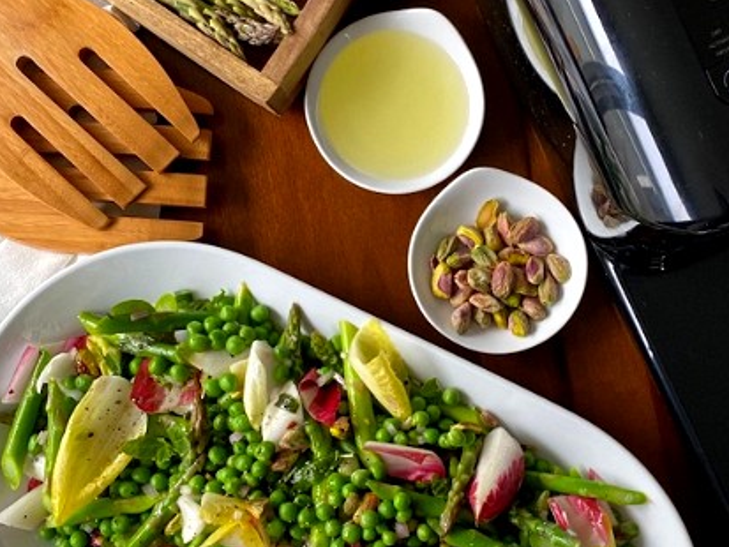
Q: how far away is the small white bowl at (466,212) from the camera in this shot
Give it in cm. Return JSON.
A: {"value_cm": 95.8}
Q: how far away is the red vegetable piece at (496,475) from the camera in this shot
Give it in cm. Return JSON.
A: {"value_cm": 90.5}
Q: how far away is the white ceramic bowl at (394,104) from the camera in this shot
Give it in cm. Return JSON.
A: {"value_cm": 95.8}
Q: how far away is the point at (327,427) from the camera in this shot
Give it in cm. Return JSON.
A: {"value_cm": 93.8}
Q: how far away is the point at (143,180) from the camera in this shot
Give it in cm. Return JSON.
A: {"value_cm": 95.7}
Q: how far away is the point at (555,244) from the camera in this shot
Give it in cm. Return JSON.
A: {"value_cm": 95.2}
